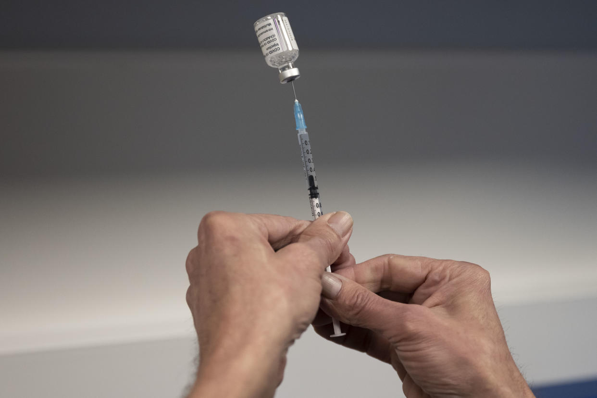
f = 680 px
The vaccine vial at (278, 44) — how wide is it in reality (centimeters)? Just the number. -> 2.2
Looking at this picture, how long is the syringe at (310, 180) (centimeters)? Just the number. -> 17.4
camera to the vaccine vial at (278, 44) distance pls
Report lengths in centimeters. Just the number. -> 42.2
Camera distance of the syringe at (310, 180) (centimeters)? Just the number. -> 46.4
Give the true size of the vaccine vial at (278, 44) along its longest axis. Report lengths in centimeters. Just the number. -> 4.4
